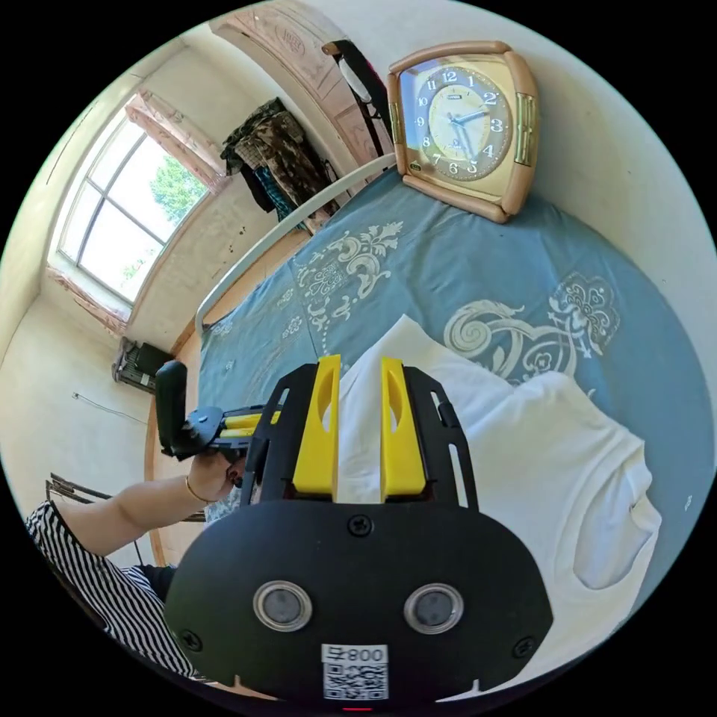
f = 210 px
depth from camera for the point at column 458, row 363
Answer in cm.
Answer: 23.3
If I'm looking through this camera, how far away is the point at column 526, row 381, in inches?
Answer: 7.4
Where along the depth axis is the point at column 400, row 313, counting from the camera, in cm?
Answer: 30.6
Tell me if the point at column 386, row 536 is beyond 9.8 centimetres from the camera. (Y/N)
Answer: N
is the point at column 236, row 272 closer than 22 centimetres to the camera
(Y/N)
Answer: N
